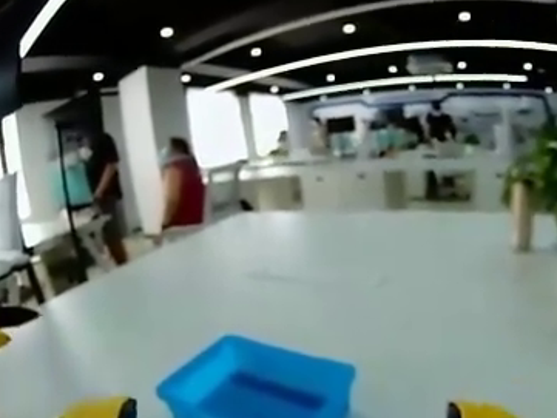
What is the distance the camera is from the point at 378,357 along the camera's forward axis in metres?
0.362

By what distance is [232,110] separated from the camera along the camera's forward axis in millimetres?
5344

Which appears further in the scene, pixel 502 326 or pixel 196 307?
pixel 196 307

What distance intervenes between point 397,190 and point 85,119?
267.9 centimetres

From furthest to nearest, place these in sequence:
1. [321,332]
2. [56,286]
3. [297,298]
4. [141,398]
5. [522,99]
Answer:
[522,99] → [56,286] → [297,298] → [321,332] → [141,398]

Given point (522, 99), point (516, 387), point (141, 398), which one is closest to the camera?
point (516, 387)

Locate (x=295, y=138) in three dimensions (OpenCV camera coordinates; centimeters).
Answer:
(26.7, -114.8, 520.6)

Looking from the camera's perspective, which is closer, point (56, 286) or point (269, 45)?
point (56, 286)

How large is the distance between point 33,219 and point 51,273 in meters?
1.599

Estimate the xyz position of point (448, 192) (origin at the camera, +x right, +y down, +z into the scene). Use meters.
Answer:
(2.404, -0.288, 4.230)

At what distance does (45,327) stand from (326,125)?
5.281 meters

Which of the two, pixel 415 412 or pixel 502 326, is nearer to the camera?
pixel 415 412

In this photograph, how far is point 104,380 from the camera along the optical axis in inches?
14.40

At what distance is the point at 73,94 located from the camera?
387.1 cm

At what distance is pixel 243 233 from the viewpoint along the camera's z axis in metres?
1.067

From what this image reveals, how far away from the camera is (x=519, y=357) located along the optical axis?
0.944 ft

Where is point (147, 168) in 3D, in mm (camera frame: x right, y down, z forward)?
(-1766, -569, 4171)

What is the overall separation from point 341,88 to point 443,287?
16.899 feet

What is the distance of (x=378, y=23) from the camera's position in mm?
3657

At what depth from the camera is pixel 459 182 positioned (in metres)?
4.135

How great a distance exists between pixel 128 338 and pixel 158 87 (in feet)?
13.819

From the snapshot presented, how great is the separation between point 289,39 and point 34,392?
4710mm

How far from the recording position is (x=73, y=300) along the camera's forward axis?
2.188 feet
